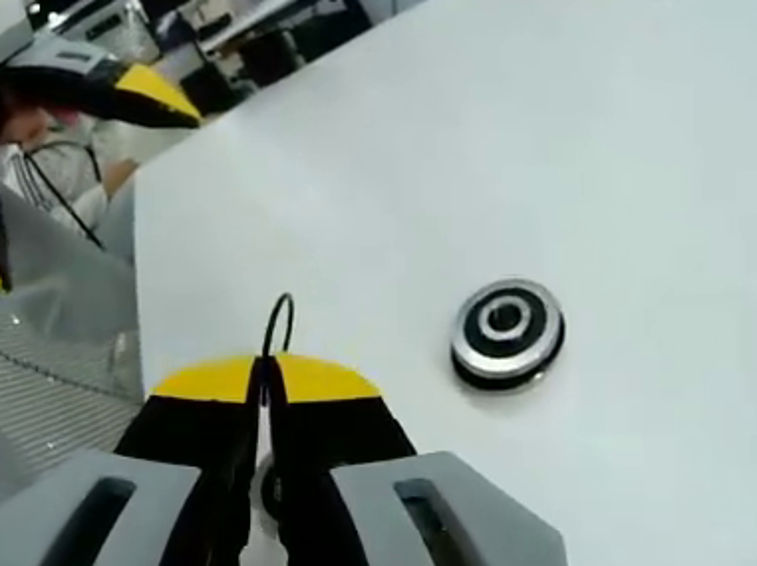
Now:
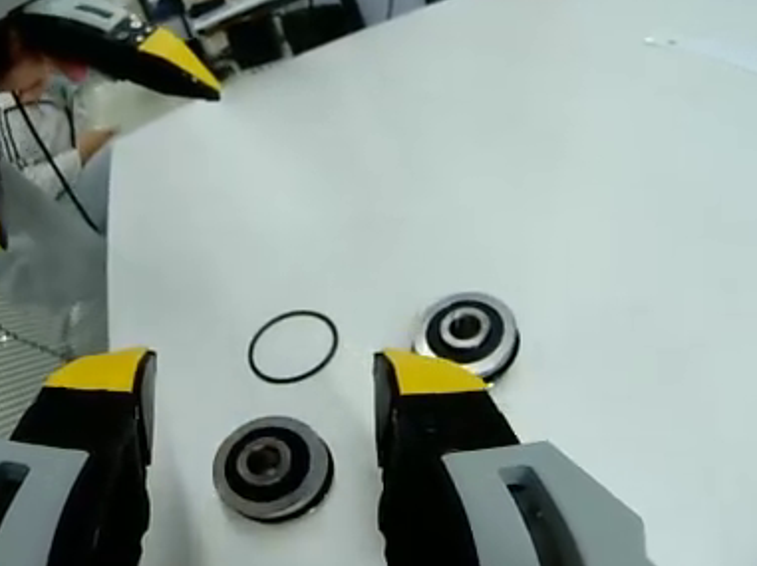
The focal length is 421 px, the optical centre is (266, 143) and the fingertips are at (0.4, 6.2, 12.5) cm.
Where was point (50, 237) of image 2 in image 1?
[77, 276]
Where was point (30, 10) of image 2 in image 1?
[15, 64]
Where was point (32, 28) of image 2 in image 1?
[20, 80]
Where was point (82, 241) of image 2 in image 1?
[111, 277]
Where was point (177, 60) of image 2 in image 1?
[153, 93]
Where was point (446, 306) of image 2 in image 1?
[483, 297]
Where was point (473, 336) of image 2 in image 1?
[514, 326]
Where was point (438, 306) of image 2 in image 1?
[475, 298]
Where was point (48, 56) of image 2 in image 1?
[41, 105]
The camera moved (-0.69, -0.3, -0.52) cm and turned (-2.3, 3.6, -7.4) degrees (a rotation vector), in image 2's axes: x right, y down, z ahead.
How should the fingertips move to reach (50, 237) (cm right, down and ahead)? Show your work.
Match in image 1: (77, 276)
Lens distortion: too large to triangulate
Depth ~ 30.3 cm
Right of the camera ~ -17.4 cm
Down from the camera ~ 7.6 cm
Offset = (right, down, depth) - fingertips = (-17.4, 7.6, 30.3) - (0.4, 6.2, 12.5) = (-17.8, 1.4, 17.8) cm
Would the fingertips close on that exact spot? no
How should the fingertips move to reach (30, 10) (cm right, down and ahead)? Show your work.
Match in image 1: (15, 64)
Lens distortion: too large to triangulate
Depth ~ 20.3 cm
Right of the camera ~ -13.3 cm
Down from the camera ~ -7.5 cm
Offset = (right, down, depth) - fingertips = (-13.3, -7.5, 20.3) - (0.4, 6.2, 12.5) = (-13.7, -13.7, 7.8) cm
Would the fingertips close on that exact spot? no
